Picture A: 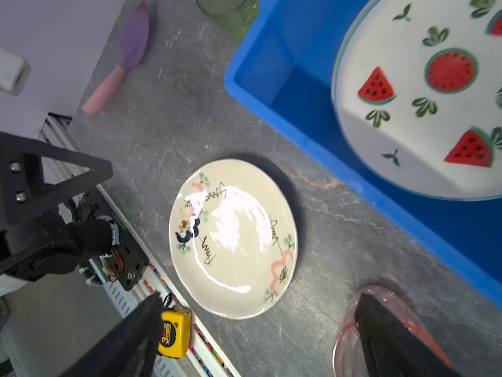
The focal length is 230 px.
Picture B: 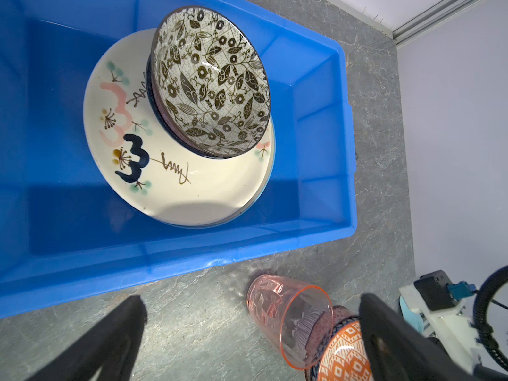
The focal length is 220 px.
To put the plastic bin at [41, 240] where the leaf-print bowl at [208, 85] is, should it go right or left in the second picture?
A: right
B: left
A
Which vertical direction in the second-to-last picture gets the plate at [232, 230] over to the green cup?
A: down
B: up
B
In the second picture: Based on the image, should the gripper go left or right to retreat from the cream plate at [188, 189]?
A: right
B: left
A
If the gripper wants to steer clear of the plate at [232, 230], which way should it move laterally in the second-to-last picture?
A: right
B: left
A
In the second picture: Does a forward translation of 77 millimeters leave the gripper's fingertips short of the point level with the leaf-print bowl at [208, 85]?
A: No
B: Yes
B
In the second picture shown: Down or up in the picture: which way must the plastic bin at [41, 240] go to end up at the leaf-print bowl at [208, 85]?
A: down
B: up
B
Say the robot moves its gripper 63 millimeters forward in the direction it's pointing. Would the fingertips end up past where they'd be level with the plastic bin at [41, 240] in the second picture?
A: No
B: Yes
A
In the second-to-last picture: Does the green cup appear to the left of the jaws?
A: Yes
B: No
A
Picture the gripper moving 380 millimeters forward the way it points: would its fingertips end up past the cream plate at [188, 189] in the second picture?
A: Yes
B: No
A
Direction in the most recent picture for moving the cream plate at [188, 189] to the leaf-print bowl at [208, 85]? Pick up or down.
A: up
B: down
A
